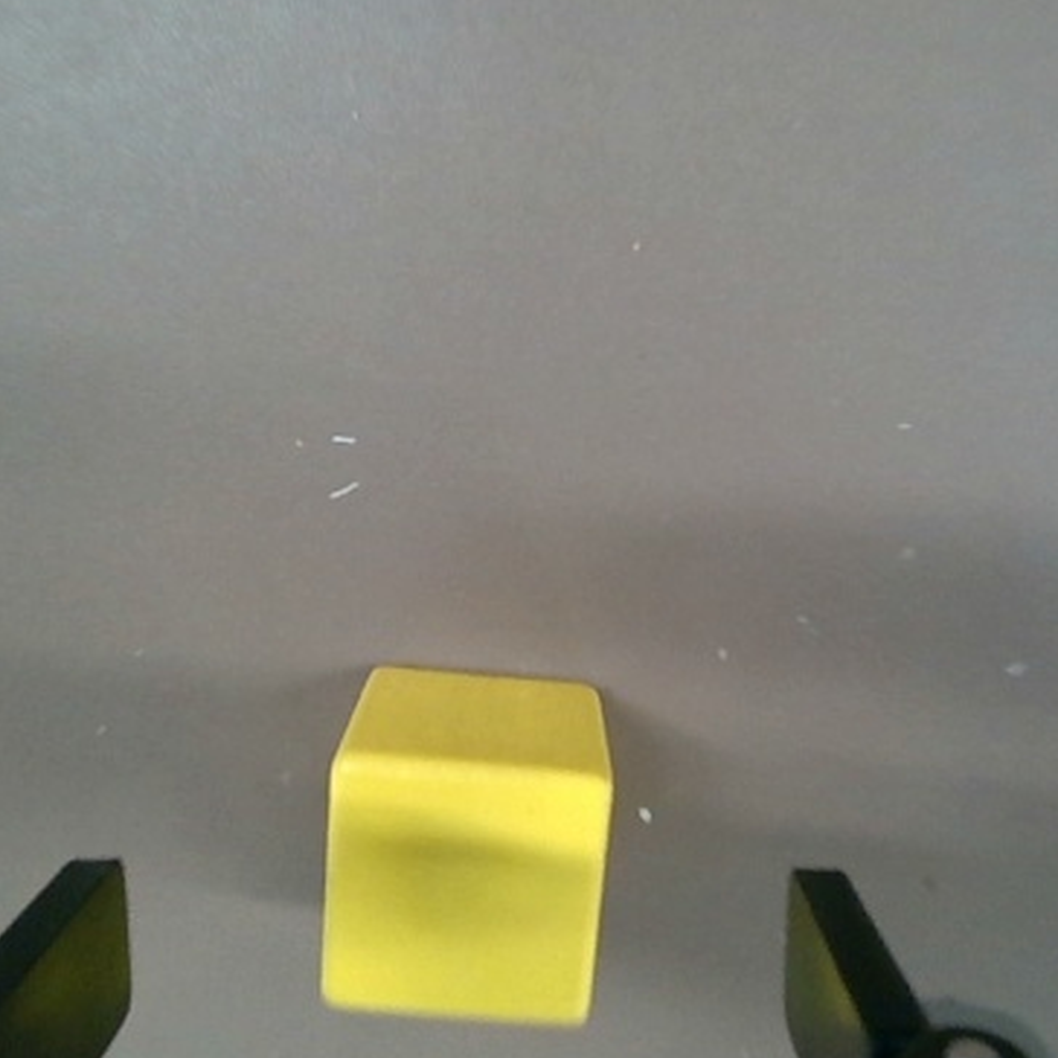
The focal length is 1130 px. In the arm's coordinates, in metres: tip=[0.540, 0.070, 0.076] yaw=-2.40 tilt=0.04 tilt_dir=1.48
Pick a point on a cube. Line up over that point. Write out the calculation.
Cube: at (472, 780)
Spot straight below the gripper: (484, 800)
Error right in the image ≈ -0.002 m
Error up in the image ≈ 0.003 m
Image right, in the arm's axes = (cos(yaw), sin(yaw)) = (cos(-2.40), sin(-2.40)) = (-0.737, -0.675)
Image up, in the arm's axes = (-sin(yaw), cos(yaw)) = (0.675, -0.737)
Move = error right × image right + error up × image up = -0.002 × (-0.737, -0.675) + 0.003 × (0.675, -0.737) = (0.003, -0.001) m
Goal = tip + move = (0.540, 0.070) + (0.003, -0.001) = (0.543, 0.069) m
Length of the move = √(0.003² + (-0.001)²) = 0.003 m
Already lined up (within 0.02 m)? 0.003 < 0.02, so yes
